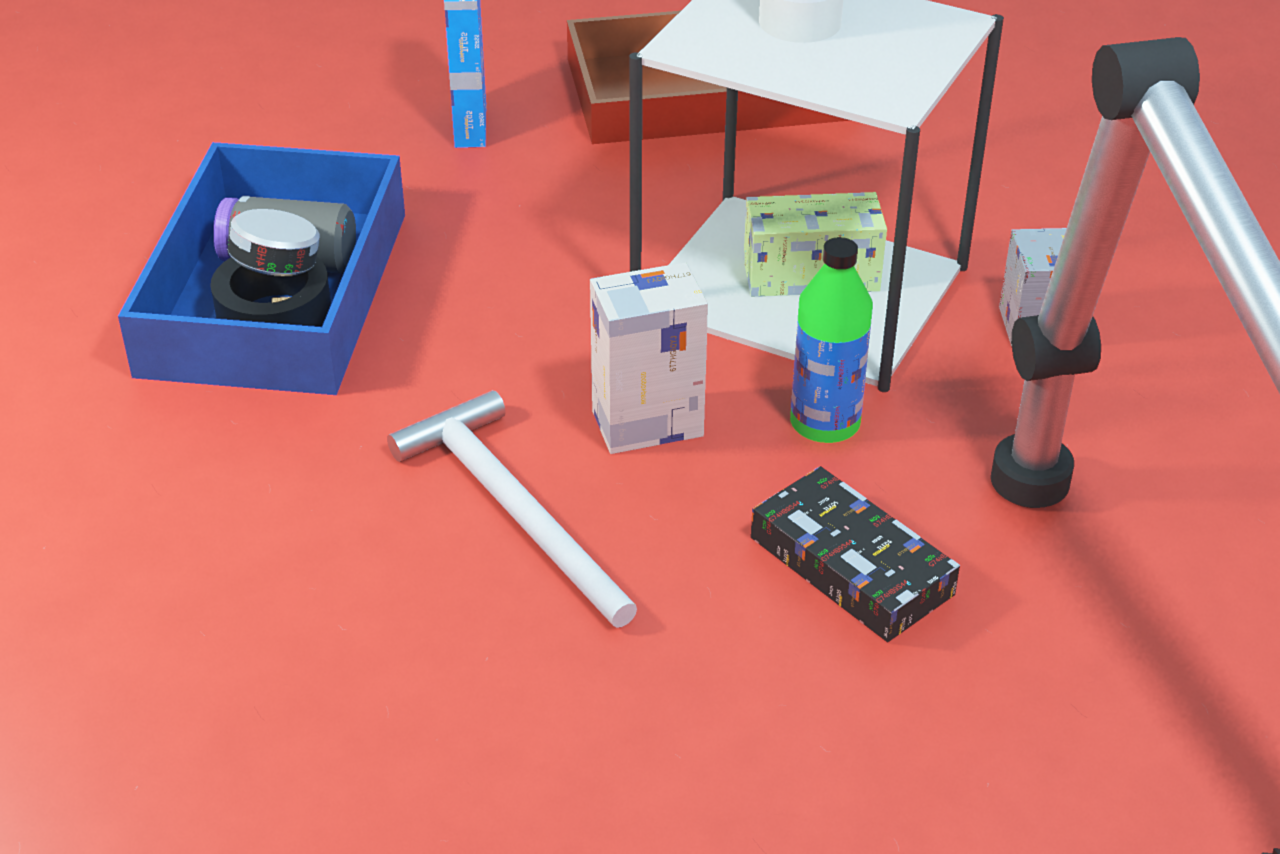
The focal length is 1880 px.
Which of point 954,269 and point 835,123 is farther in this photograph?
point 835,123

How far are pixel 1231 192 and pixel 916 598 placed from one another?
42.9 cm

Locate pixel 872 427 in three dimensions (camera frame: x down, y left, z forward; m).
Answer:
(0.000, -0.216, 1.749)

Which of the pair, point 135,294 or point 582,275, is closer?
point 135,294

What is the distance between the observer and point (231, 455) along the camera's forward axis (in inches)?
67.59

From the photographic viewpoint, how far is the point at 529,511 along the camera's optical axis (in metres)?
1.627

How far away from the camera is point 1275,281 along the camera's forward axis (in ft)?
4.136

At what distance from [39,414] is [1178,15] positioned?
1.446m

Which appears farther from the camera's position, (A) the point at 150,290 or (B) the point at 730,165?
(B) the point at 730,165

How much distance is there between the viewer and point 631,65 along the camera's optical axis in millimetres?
1695

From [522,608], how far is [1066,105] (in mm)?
993

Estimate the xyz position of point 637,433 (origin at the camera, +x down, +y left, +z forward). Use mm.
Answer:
(6, 2, 1712)

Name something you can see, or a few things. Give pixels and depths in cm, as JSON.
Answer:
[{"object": "can", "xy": [273, 242], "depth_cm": 179.0}]

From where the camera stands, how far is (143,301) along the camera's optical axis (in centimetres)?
179.2

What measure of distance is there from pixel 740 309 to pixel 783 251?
72 mm

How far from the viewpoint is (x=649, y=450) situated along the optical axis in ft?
5.655

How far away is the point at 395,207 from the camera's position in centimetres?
195.7

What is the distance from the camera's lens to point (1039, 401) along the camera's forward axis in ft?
5.263
